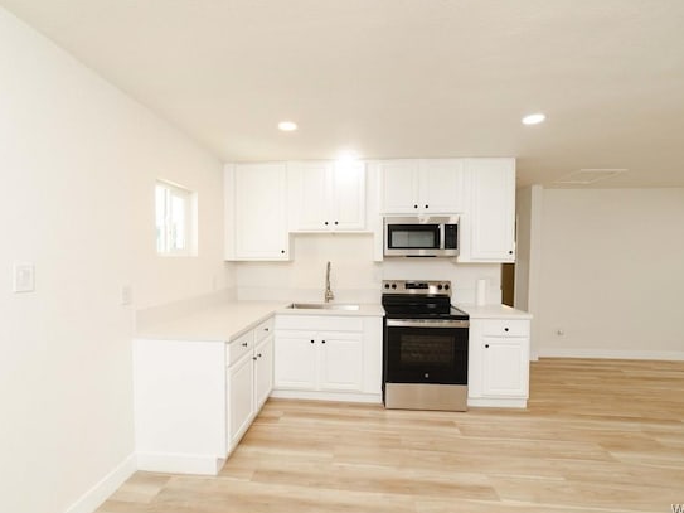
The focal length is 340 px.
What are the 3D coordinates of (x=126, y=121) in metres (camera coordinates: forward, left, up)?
(2.09, 1.33, 0.83)

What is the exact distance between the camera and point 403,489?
2061 mm

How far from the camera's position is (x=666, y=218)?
189 inches

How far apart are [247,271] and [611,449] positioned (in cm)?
362

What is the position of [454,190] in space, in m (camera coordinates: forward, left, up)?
(3.42, -1.12, 0.66)

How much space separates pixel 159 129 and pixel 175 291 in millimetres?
1205

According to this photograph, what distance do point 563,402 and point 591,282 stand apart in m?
2.33

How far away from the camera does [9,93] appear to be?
4.62 feet

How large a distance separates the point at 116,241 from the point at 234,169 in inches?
70.7

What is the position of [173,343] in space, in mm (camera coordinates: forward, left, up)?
(2165, 1079, -554)

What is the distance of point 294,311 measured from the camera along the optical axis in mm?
3257

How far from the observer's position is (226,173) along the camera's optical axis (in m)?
3.58

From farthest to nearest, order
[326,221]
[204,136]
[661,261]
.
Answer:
[661,261]
[326,221]
[204,136]

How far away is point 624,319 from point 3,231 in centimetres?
647

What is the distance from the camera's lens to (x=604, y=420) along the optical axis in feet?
9.81

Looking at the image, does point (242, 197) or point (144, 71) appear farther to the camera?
point (242, 197)

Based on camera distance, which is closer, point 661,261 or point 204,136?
point 204,136

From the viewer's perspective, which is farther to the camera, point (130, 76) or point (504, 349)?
point (504, 349)

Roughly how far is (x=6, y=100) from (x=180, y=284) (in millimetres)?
1593

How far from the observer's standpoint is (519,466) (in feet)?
7.56

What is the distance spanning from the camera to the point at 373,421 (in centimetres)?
290

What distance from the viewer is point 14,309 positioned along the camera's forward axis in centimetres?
142

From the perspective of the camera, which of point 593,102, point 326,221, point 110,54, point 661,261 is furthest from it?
point 661,261
